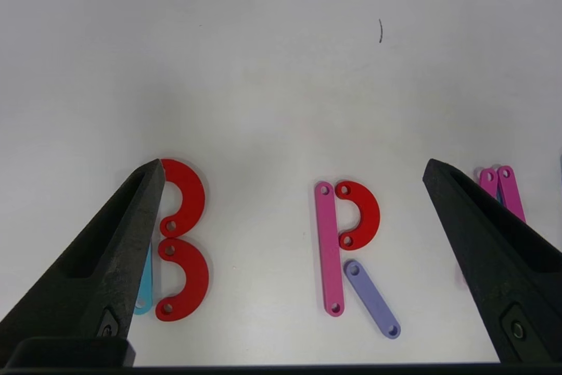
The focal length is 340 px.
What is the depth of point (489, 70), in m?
0.395
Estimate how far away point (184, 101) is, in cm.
32.7
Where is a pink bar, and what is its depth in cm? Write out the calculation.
Location: (323, 190)
Edges: (323, 181), (335, 316)
Size in the image = √((335 - 323)² + (316 - 181)²) = 136 px
True size ≈ 13.2 cm
Depth = focal length · true size / size in the image = 340 · 13.2 / 136 = 33.0 cm
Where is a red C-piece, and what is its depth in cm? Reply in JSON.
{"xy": [356, 237], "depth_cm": 33.5}
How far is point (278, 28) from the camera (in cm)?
35.4
